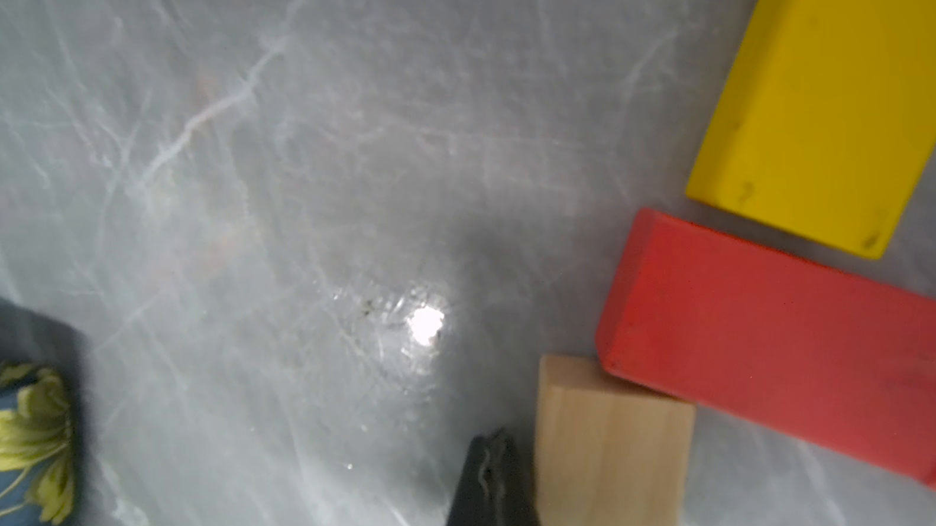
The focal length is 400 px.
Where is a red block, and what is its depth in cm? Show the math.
Position in the image: (789, 343)
Edges: (806, 439), (862, 277)
Span in pixels = sqrt((862 - 806)^2 + (439 - 277)^2) = 171 px
Actual span ≈ 2.9 cm
Distance = focal length * actual span / span in pixels = 400 * 2.9 / 171 = 6.8 cm
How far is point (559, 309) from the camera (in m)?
0.090
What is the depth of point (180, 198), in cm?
9.7
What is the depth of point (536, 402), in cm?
9.4
